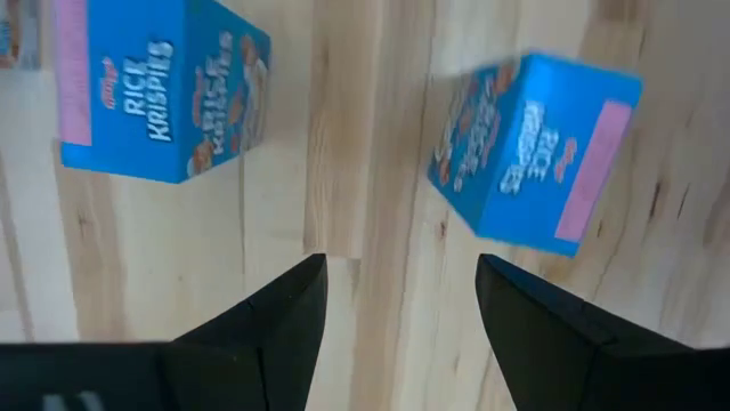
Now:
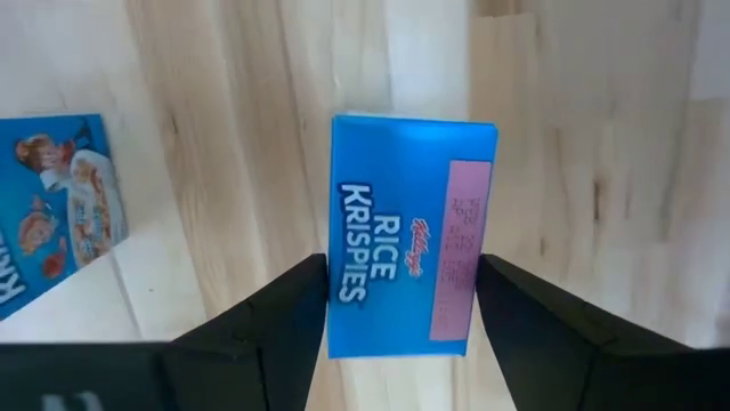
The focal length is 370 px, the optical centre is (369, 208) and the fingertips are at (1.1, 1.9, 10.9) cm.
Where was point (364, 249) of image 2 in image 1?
[528, 156]
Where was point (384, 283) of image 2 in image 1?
[534, 184]
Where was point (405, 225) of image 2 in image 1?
[561, 142]
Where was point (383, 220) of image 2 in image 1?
[547, 136]
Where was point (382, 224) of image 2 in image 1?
[546, 138]
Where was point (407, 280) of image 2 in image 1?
[551, 184]
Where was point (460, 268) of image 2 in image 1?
[590, 184]
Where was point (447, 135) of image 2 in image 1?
[608, 81]
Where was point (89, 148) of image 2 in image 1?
[262, 60]
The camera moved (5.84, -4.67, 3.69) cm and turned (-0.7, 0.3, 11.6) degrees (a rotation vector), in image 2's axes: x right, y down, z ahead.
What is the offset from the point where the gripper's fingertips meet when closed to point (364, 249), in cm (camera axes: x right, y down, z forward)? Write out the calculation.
Same point in image 1: (528, 156)
Lens distortion: small
Without the rotation = (528, 156) rotated by (0.7, -0.3, -11.6) degrees = (512, 121)
Disparity in x = 512 - 364 = 148 px
Pixels from centre = 512 - 369 = 143 px
Depth = (focal length · move right - pixels from centre · move ahead) / disparity = (370 · 5.84 - 143 · 3.69) / 148 = (2160.8 - 527.67) / 148 = 1633.13 / 148 = 11.0 cm
Right of the camera = (x - centre x) · depth / focal length = (364 - 369) · 11.0 / 370 = -0.1 cm
Down from the camera = (y - centre y) · depth / focal length = (249 - 208) · 11.0 / 370 = 1.2 cm
Offset = (right, down, depth) - fingertips = (-0.1, 1.2, 11.0) - (1.1, 1.9, 10.9) = (-1.2, -0.7, 0.1) cm
Would the fingertips close on that exact spot? yes
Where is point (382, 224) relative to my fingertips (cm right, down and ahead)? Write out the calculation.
Same point in image 1: (546, 138)
Lens distortion: small
Without the rotation = (546, 138) rotated by (0.7, -0.3, -11.6) degrees = (526, 99)
Disparity in x = 526 - 382 = 144 px
Pixels from centre = 526 - 369 = 157 px
Depth = (focal length · move right - pixels from centre · move ahead) / disparity = (370 · 5.84 - 157 · 3.69) / 144 = (2160.8 - 579.33) / 144 = 1581.47 / 144 = 11.0 cm
Right of the camera = (x - centre x) · depth / focal length = (382 - 369) · 11.0 / 370 = 0.4 cm
Down from the camera = (y - centre y) · depth / focal length = (224 - 208) · 11.0 / 370 = 0.5 cm
Offset = (right, down, depth) - fingertips = (0.4, 0.5, 11.0) - (1.1, 1.9, 10.9) = (-0.7, -1.4, 0.1) cm
Would the fingertips close on that exact spot? maybe
